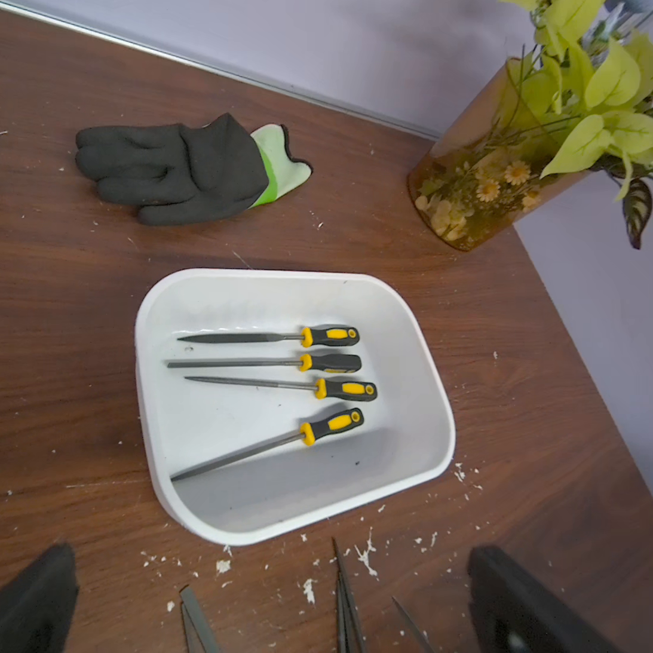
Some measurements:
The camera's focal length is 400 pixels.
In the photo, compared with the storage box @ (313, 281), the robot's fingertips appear lower.
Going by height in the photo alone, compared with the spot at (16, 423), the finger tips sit lower.
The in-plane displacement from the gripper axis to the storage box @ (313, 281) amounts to 37 mm to the right and 29 mm down.
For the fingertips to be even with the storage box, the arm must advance 240 mm.
